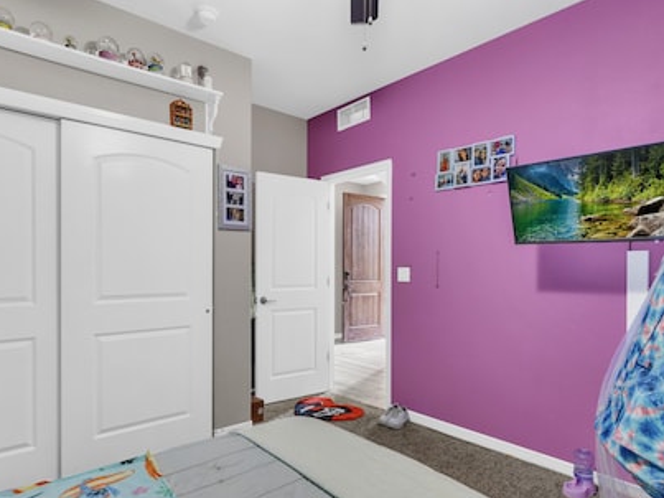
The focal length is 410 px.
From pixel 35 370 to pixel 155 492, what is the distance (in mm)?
1410

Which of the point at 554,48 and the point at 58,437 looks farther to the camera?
the point at 554,48

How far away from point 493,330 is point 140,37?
2.94 meters

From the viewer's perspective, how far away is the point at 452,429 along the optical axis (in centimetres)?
293

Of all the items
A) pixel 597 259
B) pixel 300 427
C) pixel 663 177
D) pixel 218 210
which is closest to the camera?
pixel 300 427

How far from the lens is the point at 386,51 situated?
3.01 m

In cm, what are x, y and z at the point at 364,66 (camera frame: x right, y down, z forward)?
(25, -139, 325)

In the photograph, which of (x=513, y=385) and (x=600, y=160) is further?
(x=513, y=385)

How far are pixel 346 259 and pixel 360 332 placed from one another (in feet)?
3.72

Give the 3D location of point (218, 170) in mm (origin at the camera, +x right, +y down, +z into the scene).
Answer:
(-798, -535, 2860)

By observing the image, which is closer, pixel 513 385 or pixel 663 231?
pixel 663 231

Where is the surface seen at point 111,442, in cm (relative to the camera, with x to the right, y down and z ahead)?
(-127, 112, 226)

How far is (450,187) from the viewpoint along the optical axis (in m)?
3.05

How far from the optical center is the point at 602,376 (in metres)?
2.26

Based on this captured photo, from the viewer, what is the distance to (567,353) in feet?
7.90

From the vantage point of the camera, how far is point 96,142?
90.2 inches

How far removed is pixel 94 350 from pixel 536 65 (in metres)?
3.13

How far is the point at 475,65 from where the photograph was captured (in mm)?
2937

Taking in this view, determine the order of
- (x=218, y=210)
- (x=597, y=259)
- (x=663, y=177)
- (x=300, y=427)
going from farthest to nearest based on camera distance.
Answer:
(x=218, y=210), (x=597, y=259), (x=663, y=177), (x=300, y=427)

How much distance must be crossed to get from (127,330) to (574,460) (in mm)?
2686

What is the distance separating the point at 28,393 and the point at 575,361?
118 inches

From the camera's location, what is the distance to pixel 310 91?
3.69m

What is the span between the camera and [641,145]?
2.02 metres
